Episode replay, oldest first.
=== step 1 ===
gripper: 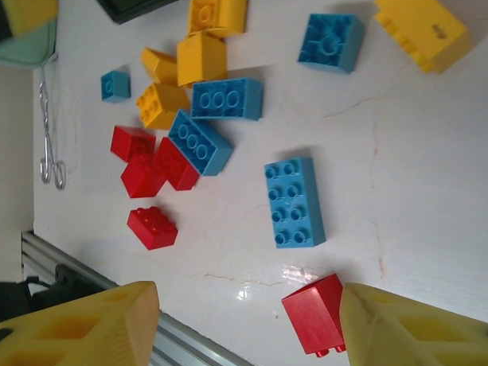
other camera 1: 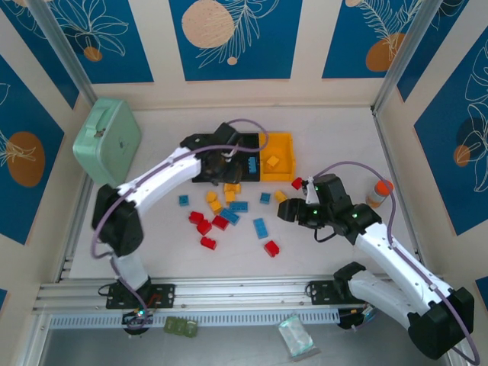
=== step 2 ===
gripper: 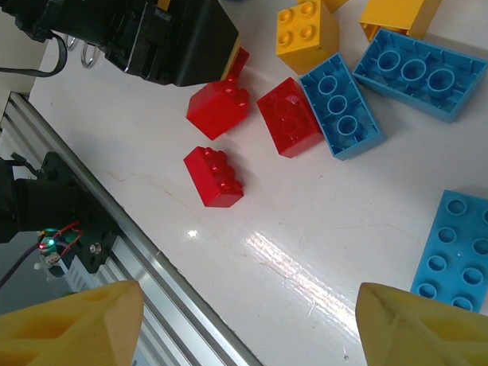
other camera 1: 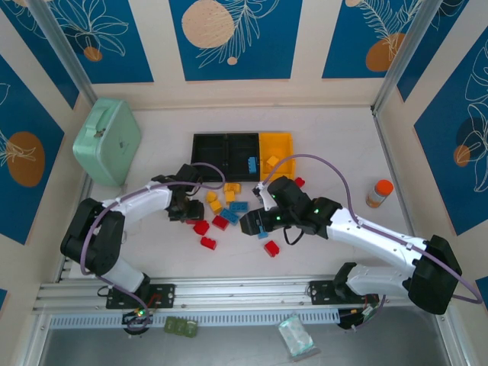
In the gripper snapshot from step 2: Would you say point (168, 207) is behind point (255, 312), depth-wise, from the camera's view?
Yes.
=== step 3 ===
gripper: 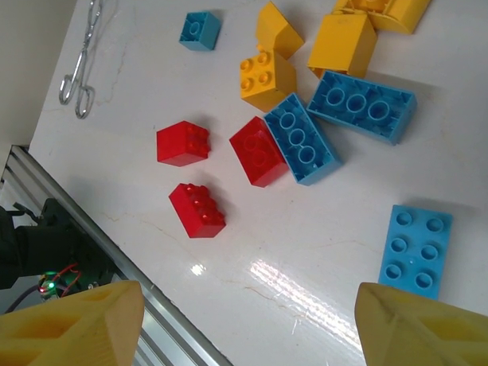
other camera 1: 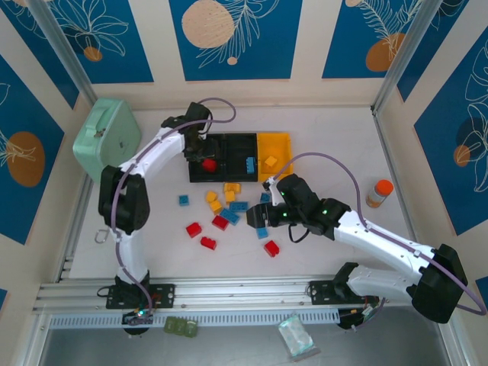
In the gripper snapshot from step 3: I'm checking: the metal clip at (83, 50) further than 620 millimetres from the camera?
No.
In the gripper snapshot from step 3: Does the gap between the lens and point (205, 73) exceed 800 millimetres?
No.
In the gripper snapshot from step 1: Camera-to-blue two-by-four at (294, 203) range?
Roughly 221 millimetres.
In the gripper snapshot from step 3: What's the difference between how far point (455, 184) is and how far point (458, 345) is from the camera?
Roughly 130 millimetres.
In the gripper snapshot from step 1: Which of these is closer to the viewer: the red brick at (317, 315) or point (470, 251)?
Point (470, 251).
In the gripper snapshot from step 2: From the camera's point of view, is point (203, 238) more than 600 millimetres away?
No.
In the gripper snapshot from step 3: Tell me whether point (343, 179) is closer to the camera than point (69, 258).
Yes.
